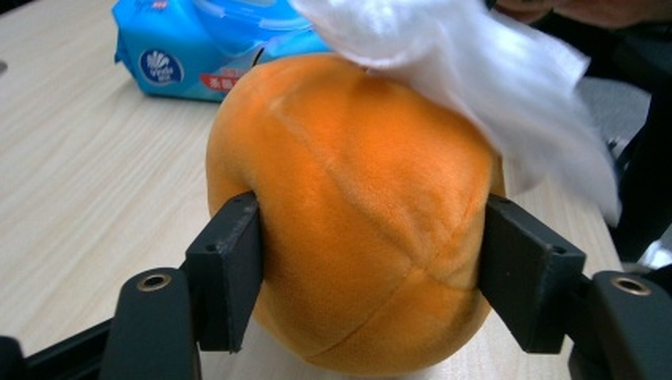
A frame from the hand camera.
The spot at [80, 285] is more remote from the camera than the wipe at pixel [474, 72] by 3 inches.
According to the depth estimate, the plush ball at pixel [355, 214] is 3 inches from the camera.
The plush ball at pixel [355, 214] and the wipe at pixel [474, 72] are 2 inches apart.
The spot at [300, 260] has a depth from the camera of 3 inches.
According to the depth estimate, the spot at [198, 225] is 8 inches from the camera.
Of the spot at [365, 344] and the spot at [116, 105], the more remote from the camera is the spot at [116, 105].
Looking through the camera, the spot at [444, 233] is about 3 inches away.
